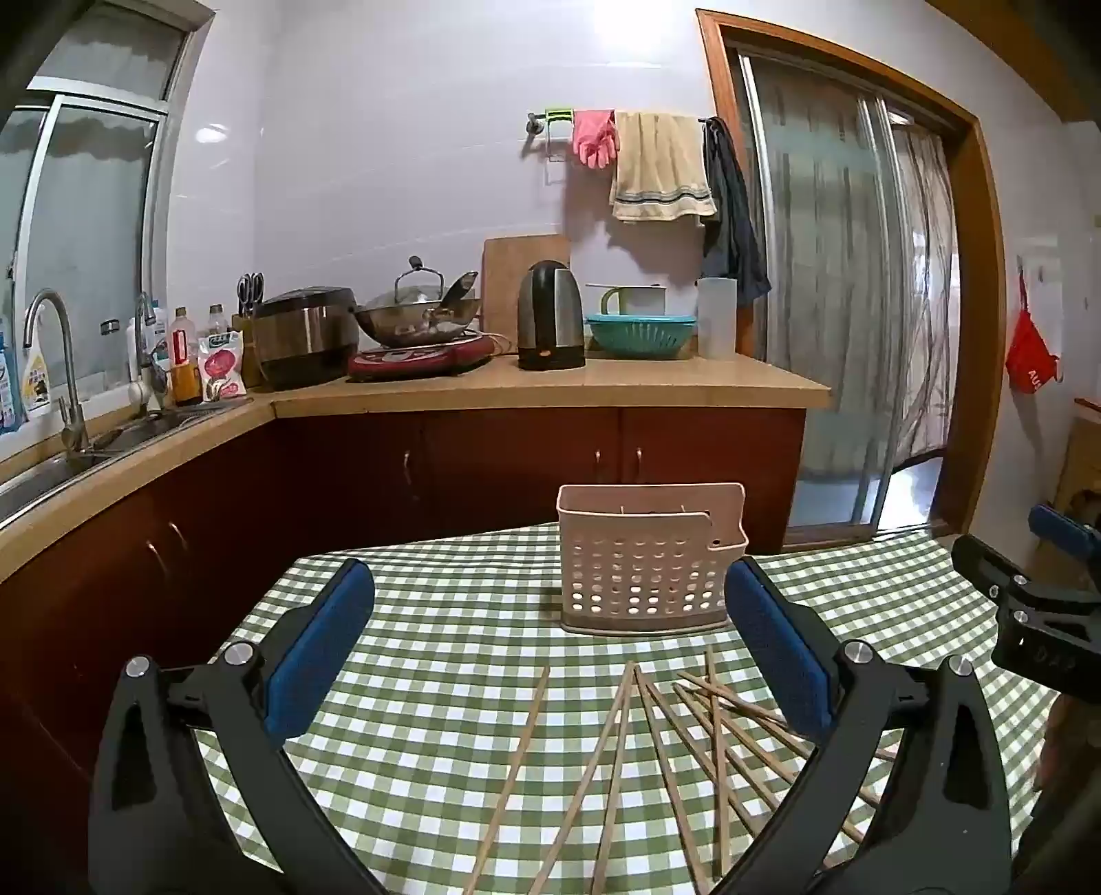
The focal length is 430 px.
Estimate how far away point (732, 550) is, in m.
0.37
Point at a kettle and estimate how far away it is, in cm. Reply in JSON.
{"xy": [548, 309], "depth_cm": 83.5}
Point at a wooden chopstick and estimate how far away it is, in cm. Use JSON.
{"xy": [537, 700], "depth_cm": 32.9}
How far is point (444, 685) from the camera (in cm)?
34.5
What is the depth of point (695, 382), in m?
0.72
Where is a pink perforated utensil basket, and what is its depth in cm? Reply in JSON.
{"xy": [647, 554], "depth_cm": 37.4}
